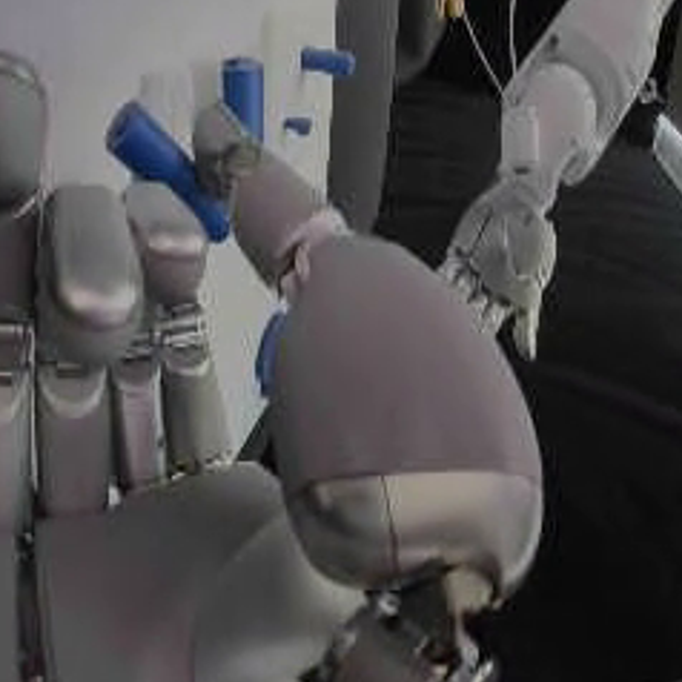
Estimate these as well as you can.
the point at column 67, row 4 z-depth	9.0 cm
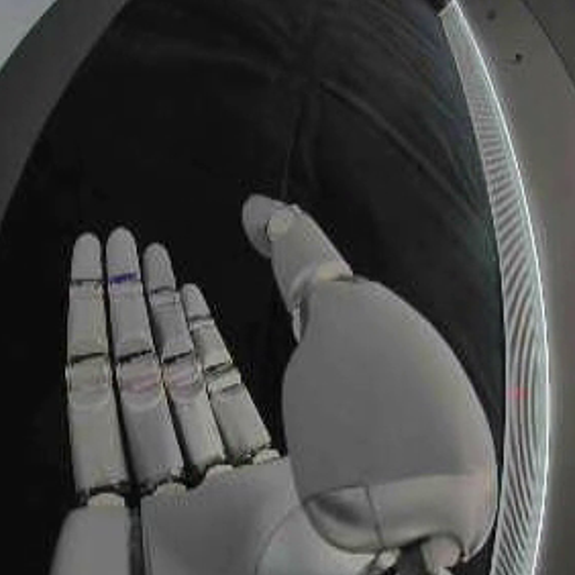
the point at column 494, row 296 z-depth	124.6 cm
